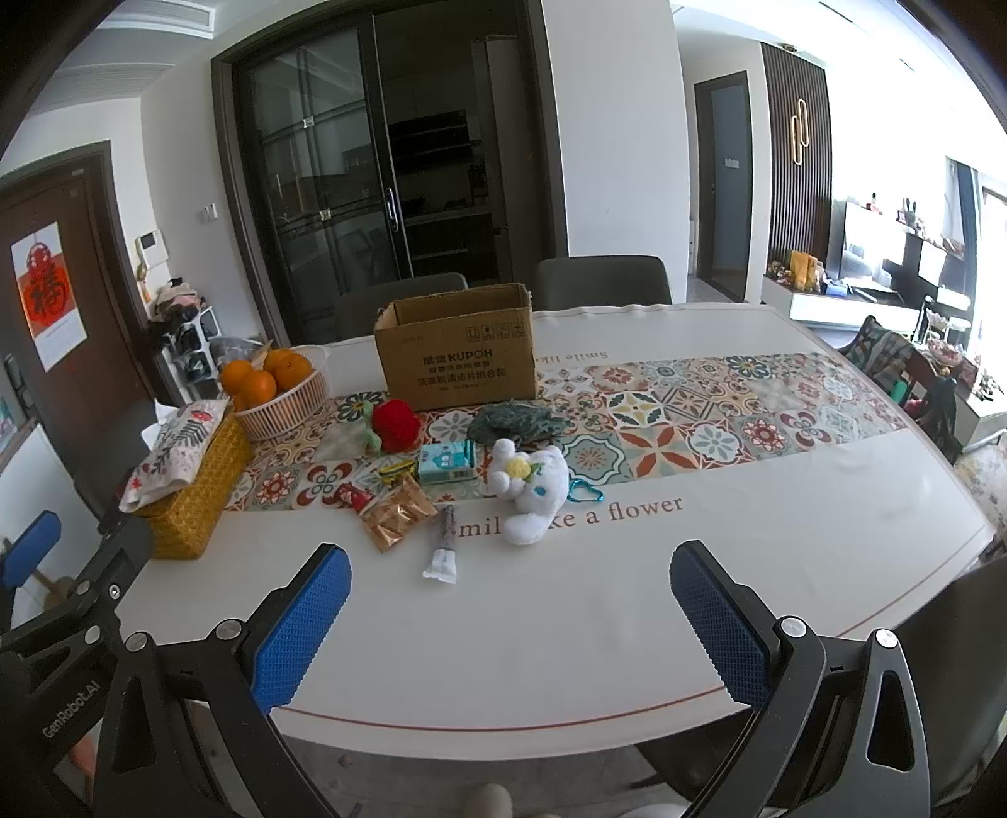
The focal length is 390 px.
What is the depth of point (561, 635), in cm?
31.7
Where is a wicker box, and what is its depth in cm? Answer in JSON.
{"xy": [183, 521], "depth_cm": 38.6}
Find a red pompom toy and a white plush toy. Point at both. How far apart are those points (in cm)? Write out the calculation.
Red pompom toy: at (393, 421), depth ≈ 52.1 cm
White plush toy: at (536, 481), depth ≈ 40.8 cm
Gap in the image plane ≈ 20.0 cm
Depth gap = 52.1 − 40.8 = 11.3 cm
Distance = √(gap in the image plane² + depth gap²) = √(20.0² + 11.3²) = 23.0 cm
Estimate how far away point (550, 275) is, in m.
0.95
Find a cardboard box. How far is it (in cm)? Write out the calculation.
Pixel: (445, 347)
Edge pixels: (379, 356), (532, 339)
Size in pixels = √((532 − 379)² + (356 − 339)²) = 154 px
Actual size ≈ 23.0 cm
Depth = focal length × actual size / size in pixels = 390 × 23.0 / 154 = 58.2 cm
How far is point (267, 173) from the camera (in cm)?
131.6
